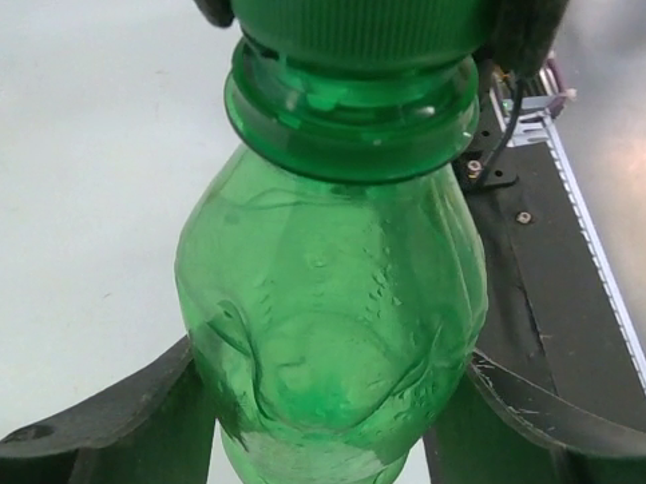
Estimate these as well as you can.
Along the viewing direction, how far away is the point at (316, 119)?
Roughly 0.068 m
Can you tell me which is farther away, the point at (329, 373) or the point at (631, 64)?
The point at (631, 64)
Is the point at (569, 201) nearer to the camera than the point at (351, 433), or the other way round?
The point at (351, 433)
